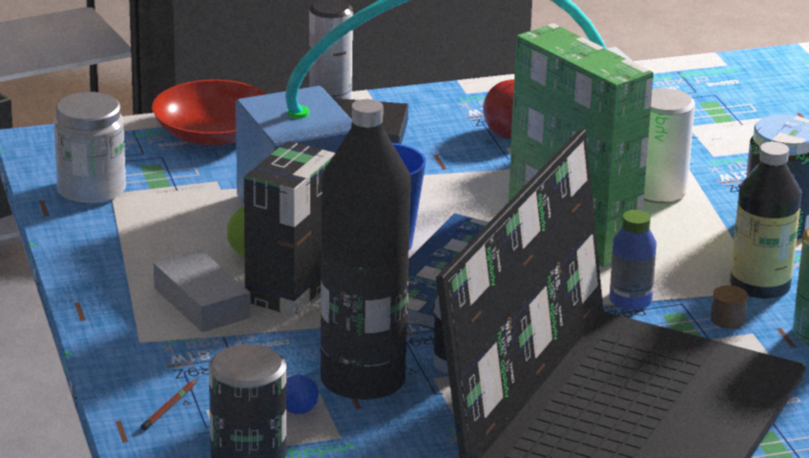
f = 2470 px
Query: The bottle at (364, 261) from the block at (201, 290), distance, in feet? Return JSON.
Result: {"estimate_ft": 0.9}
Query: Is distance camera to the block at (201, 290) smaller than 20 feet? Return JSON.
Result: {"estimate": true}
Query: I want to know how far the bottle at (364, 261) is from the camera. Report lengths in feet. Return JSON.
Result: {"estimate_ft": 8.0}
